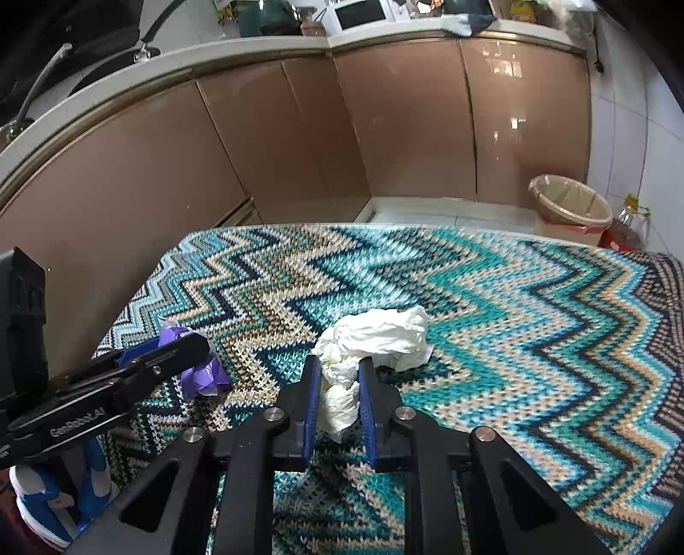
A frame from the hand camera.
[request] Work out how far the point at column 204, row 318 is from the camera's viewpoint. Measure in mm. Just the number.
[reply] 202
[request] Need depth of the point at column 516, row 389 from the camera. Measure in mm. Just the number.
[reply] 103
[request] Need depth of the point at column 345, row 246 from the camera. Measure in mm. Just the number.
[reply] 205
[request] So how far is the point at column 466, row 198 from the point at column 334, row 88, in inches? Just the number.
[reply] 25.2
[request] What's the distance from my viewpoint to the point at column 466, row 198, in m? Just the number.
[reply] 0.884
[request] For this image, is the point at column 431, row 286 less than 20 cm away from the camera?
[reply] yes
